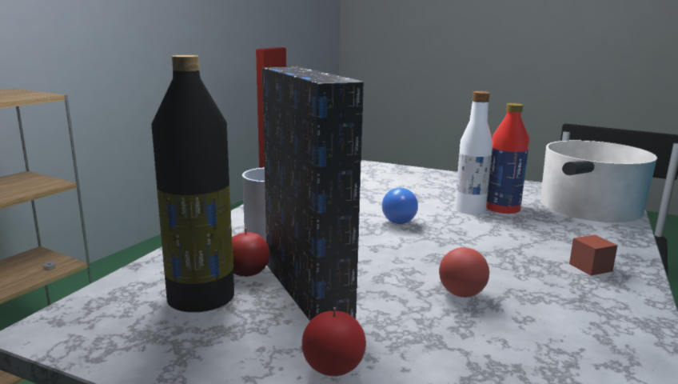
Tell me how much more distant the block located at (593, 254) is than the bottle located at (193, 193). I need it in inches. 6.2
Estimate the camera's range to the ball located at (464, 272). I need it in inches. 27.4
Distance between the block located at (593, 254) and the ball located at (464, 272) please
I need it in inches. 9.1
